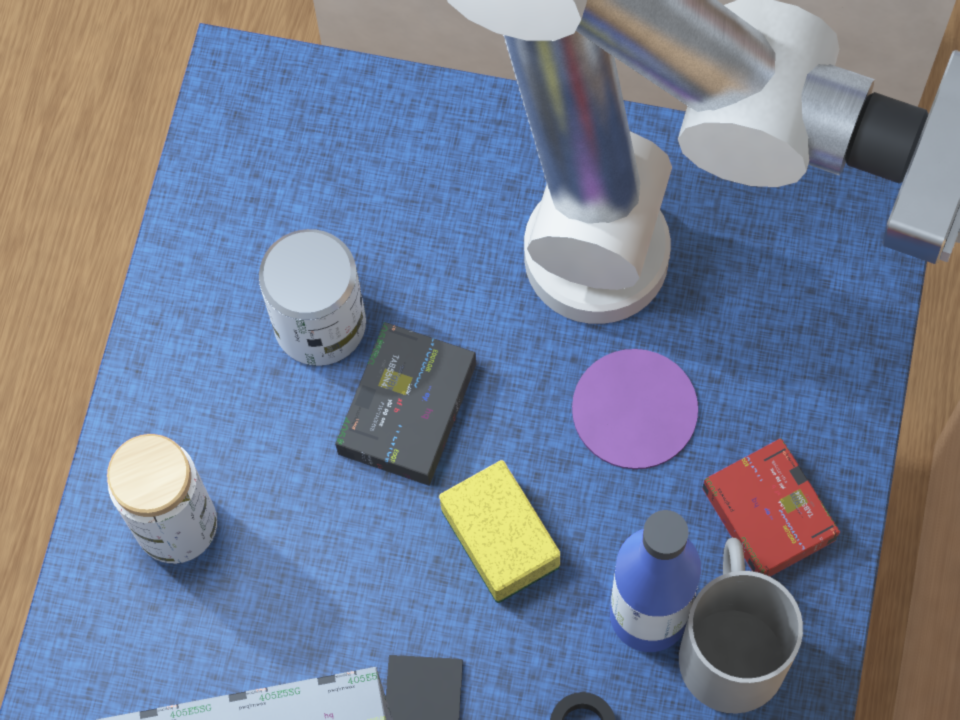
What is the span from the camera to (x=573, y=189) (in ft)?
5.259

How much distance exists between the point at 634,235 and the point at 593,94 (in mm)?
203

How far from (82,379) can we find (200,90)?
2.503 feet

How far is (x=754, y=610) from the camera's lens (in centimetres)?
167.5

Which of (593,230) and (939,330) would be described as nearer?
(593,230)

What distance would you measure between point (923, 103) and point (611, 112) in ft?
3.953

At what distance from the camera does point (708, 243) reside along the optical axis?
5.904ft

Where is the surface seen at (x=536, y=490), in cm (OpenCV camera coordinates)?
(4.4, 10.2, 173.1)

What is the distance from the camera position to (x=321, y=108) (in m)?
1.849

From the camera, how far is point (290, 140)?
1.840 m

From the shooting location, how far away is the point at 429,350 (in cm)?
174.2

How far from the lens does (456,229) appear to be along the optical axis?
180.9cm

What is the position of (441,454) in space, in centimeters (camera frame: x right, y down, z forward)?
(-3.0, 7.4, 174.1)

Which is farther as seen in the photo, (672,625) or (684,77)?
(672,625)

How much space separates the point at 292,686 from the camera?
136.4 centimetres

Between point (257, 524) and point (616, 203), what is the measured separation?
0.377m
